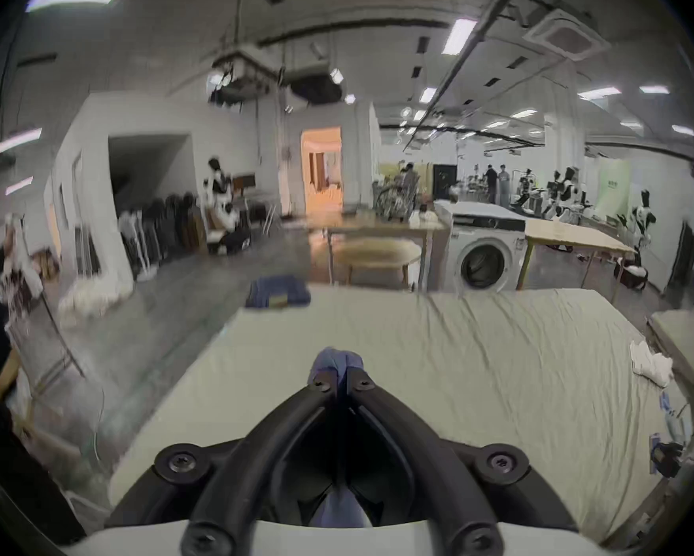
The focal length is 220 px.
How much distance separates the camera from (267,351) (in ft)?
2.25

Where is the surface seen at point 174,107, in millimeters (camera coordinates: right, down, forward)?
(-3287, -3259, 2617)

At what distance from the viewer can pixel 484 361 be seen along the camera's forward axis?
0.61 metres

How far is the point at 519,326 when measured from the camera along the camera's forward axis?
28.42 inches

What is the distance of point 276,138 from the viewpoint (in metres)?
4.98

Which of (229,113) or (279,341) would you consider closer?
(279,341)

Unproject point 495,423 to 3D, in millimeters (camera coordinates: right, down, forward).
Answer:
(379, 372, 415)

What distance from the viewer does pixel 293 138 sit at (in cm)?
553.0

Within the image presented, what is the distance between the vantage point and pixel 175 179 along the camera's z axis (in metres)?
3.66

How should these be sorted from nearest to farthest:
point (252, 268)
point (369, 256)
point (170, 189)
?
point (369, 256) < point (252, 268) < point (170, 189)

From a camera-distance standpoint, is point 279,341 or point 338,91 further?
point 338,91

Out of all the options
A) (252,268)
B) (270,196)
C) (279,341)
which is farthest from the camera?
(270,196)

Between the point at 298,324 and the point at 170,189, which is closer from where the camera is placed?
the point at 298,324

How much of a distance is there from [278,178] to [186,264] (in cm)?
344.3

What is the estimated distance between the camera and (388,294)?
1013 millimetres

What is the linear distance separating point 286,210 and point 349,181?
6.377ft

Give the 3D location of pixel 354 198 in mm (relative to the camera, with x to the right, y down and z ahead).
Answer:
(223, -2235, 6129)

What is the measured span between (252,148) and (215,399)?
6371 mm

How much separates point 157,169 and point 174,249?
2034mm

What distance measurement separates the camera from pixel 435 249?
157.2cm

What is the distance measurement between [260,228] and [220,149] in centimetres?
217.9

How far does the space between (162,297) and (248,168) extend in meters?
4.29

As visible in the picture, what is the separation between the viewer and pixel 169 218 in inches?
138.22
